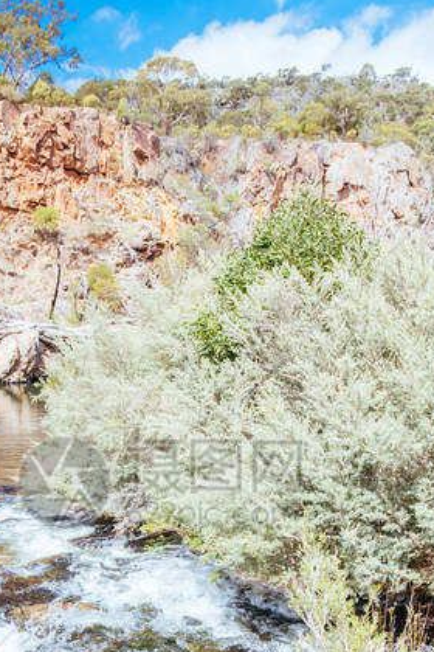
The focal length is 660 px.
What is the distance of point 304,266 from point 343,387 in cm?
332

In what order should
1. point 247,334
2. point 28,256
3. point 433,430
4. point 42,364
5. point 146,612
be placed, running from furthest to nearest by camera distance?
1. point 28,256
2. point 42,364
3. point 247,334
4. point 146,612
5. point 433,430

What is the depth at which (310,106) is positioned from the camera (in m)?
67.0

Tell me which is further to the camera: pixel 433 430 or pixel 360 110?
pixel 360 110

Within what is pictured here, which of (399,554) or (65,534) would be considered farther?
(65,534)

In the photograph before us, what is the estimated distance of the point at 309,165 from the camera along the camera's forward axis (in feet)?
186

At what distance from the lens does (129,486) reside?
33.5 ft

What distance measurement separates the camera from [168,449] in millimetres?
9596

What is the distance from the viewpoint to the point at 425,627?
595 centimetres

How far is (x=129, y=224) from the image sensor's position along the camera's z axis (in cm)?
5137

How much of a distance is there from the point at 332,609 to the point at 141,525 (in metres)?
5.37

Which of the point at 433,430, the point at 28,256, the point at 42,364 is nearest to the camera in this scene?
the point at 433,430

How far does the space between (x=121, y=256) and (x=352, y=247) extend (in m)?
40.1

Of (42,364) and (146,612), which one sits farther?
(42,364)

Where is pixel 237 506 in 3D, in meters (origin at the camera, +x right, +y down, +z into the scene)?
(0.21, 1.80, 6.31)

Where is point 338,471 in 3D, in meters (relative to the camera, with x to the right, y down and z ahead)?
(1.08, 1.32, 5.83)

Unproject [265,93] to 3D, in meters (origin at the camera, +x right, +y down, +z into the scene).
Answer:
(4.86, -23.87, 80.45)

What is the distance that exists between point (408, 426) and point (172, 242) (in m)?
43.8

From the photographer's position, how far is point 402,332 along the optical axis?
654 cm

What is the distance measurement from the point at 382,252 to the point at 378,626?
13.5ft

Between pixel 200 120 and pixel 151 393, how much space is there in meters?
60.9

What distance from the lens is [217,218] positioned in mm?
54412

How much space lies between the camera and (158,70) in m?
71.1
